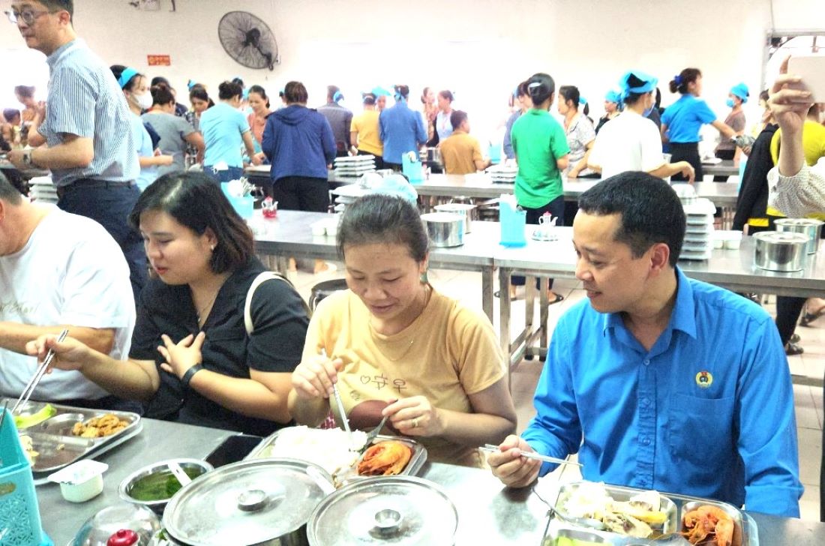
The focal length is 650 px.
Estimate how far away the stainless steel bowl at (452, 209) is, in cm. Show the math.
Edges: (435, 205), (471, 231)
Actual span parallel to the image plane ≈ 25.0 cm
Span in the image = √((471 − 435)² + (231 − 205)²) = 44 px
Depth = focal length × actual span ÷ span in the image = 650 × 25.0 ÷ 44 = 369.3 cm
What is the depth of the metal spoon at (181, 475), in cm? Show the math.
Edges: (171, 462), (188, 484)
Actual span parallel to the image plane ≈ 5.5 cm
Span in the image = √((188 − 171)² + (484 − 462)²) = 28 px
Depth = focal length × actual span ÷ span in the image = 650 × 5.5 ÷ 28 = 127.7 cm
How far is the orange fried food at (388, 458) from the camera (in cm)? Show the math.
Edges: (358, 460), (411, 458)
Actual span parallel to the image plane ≈ 10.4 cm
Span in the image = √((411 − 358)² + (460 − 458)²) = 53 px
Depth = focal length × actual span ÷ span in the image = 650 × 10.4 ÷ 53 = 127.5 cm
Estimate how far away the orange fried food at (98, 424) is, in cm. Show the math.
Edges: (72, 434), (130, 420)
Actual span parallel to the image plane ≈ 13.8 cm
Span in the image = √((130 − 72)² + (434 − 420)²) = 60 px
Depth = focal length × actual span ÷ span in the image = 650 × 13.8 ÷ 60 = 149.5 cm
